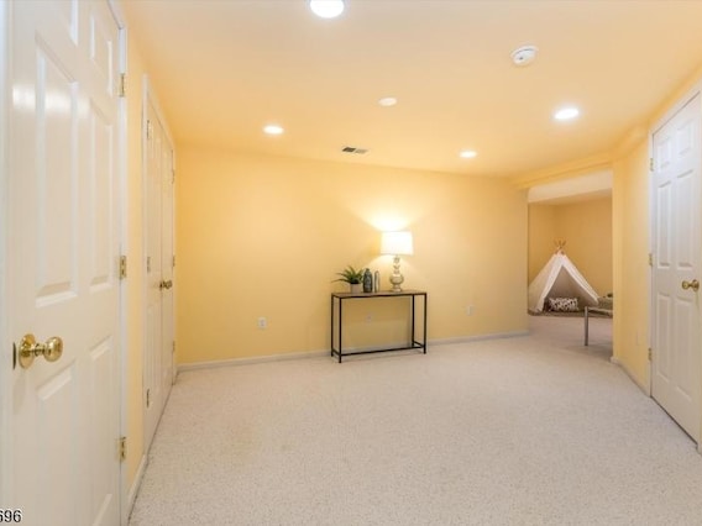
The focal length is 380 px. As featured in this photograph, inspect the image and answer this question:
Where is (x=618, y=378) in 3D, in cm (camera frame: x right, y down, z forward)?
(244, 106, 345)

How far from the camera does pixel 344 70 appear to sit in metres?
2.22

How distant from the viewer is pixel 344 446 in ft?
7.37

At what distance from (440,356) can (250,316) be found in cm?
215

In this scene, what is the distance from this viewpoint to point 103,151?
1376 millimetres

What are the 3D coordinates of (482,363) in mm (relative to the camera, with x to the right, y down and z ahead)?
(1379, 1056, 3953)

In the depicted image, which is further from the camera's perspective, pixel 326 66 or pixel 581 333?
pixel 581 333

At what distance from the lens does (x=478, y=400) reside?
294cm

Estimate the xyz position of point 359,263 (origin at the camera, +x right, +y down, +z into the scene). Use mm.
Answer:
(94, 7, 4430)

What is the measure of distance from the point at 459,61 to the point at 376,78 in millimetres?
490

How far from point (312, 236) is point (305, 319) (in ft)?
3.01

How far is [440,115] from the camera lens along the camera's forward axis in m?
2.89

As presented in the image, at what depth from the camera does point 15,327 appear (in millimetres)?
805

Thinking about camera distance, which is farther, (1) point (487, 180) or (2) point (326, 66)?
(1) point (487, 180)

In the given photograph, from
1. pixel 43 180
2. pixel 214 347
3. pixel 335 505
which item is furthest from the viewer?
pixel 214 347

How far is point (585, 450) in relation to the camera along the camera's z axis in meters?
2.19

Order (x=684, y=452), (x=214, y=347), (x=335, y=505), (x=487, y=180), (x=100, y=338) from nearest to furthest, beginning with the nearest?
(x=100, y=338) < (x=335, y=505) < (x=684, y=452) < (x=214, y=347) < (x=487, y=180)

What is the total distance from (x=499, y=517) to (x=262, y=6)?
97.5 inches

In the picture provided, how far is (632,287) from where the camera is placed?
137 inches

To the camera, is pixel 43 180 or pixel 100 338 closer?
pixel 43 180

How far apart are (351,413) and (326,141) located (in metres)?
2.38

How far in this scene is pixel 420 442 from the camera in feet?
7.49

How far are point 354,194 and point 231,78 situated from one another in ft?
7.30
